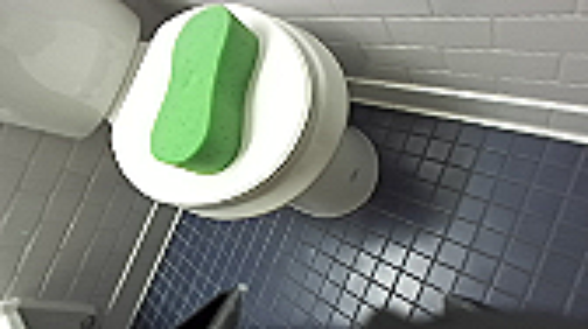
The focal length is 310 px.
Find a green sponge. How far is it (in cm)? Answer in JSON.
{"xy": [197, 131], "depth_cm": 37.8}
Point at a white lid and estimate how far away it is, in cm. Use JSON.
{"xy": [278, 103], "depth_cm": 40.1}
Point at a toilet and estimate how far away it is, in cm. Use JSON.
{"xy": [302, 166], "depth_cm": 40.3}
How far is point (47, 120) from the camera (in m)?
0.67
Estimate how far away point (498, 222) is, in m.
0.61
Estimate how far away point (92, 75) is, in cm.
67.6
